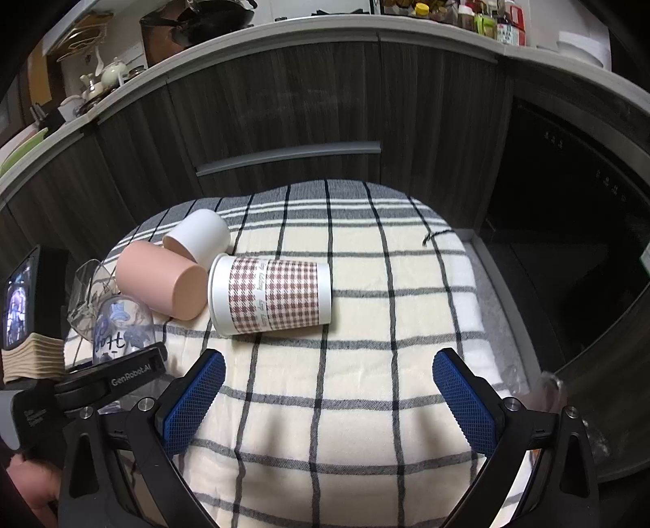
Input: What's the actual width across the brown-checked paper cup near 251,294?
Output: Maybe 5.6 cm.
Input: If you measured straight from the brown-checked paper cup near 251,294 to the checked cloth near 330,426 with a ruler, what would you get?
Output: About 11.6 cm.
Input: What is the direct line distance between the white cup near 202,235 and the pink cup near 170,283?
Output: roughly 6.9 cm
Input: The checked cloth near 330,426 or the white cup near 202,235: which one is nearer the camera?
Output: The closer one is the checked cloth.
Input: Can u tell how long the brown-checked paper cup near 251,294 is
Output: About 9.5 cm, I think.
